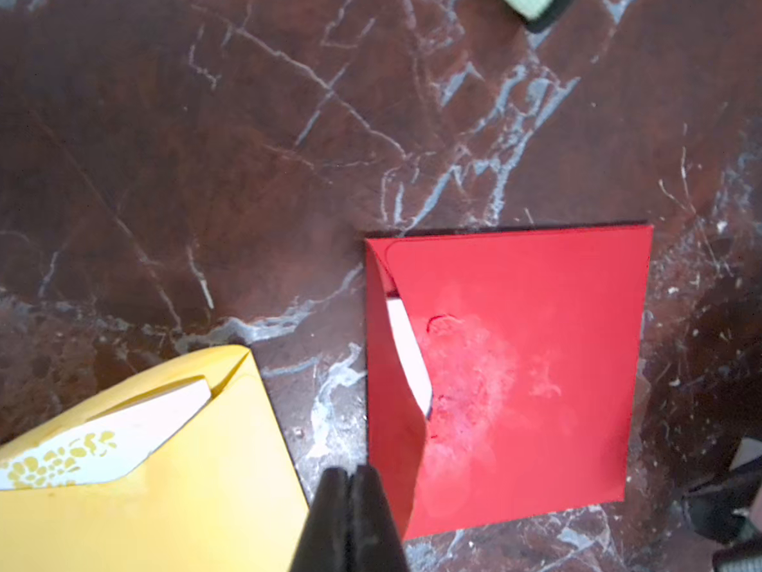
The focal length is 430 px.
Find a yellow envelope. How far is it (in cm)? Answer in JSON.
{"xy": [166, 547], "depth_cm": 15.1}
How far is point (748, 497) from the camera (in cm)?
16.3
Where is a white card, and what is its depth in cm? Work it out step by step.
Pixel: (93, 453)
Edges: (9, 490), (202, 407)
Span in pixels = sqrt((202 - 9)**2 + (490 - 407)**2) = 210 px
True span ~ 6.4 cm
Depth = focal length * true span / span in pixels = 430 * 6.4 / 210 = 13.1 cm
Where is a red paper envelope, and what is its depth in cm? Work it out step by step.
Pixel: (526, 305)
Edges: (506, 233), (517, 518)
Span in pixels = sqrt((517 - 506)**2 + (518 - 233)**2) = 285 px
True span ~ 10.9 cm
Depth = focal length * true span / span in pixels = 430 * 10.9 / 285 = 16.4 cm
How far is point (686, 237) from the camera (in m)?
0.168
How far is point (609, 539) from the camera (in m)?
0.187
